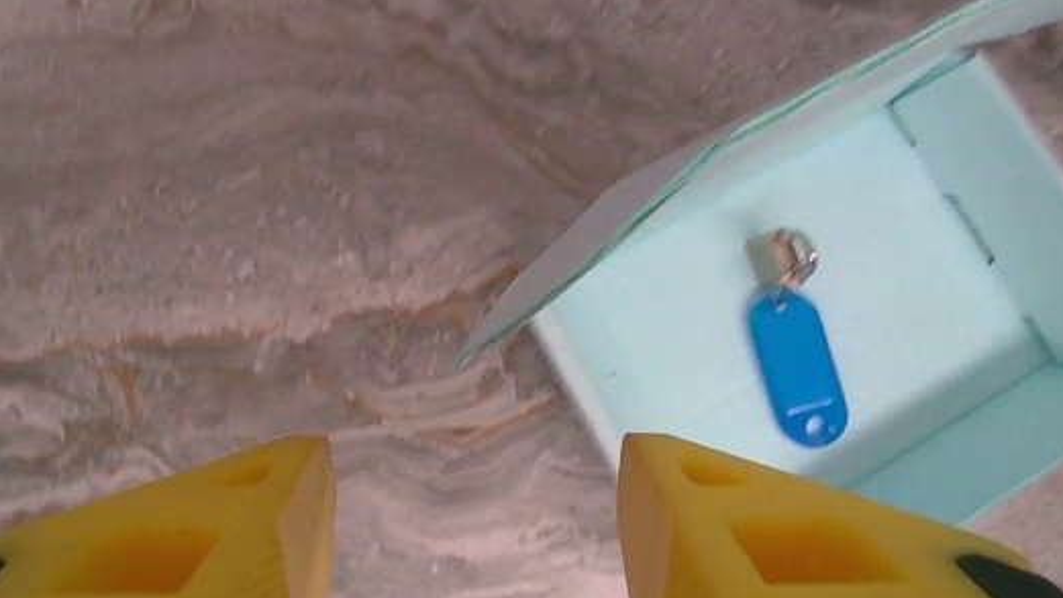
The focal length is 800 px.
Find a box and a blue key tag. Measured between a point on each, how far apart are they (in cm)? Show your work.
Box: at (957, 286), depth ≈ 26.1 cm
Blue key tag: at (790, 341), depth ≈ 24.8 cm
Offset in the image plane ≈ 6.3 cm
Depth offset = 26.1 - 24.8 = 1.3 cm
Straight-line distance = √(offset in the image plane² + depth offset²) = √(6.3² + 1.3²) = 6.4 cm
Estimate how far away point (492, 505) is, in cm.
24.2
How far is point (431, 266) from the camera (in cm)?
25.7
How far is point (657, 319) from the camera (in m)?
0.26
